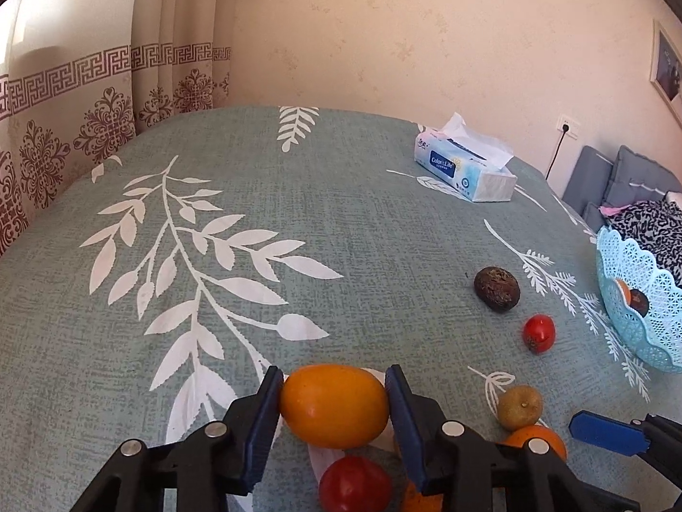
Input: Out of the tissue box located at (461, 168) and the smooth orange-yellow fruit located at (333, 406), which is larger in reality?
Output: The tissue box.
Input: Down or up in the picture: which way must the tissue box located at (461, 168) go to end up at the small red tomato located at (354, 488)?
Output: Down.
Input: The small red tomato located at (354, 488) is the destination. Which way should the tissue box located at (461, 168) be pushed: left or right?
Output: Left.
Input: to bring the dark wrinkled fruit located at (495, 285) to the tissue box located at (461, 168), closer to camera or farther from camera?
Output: Farther.
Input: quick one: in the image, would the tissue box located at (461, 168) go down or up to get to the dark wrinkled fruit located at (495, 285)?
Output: Down.
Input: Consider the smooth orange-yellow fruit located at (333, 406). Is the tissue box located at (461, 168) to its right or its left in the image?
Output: Right.
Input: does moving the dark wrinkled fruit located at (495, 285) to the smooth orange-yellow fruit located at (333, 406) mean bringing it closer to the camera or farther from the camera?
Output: Closer.
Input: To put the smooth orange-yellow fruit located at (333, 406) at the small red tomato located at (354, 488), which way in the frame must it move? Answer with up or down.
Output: Down.
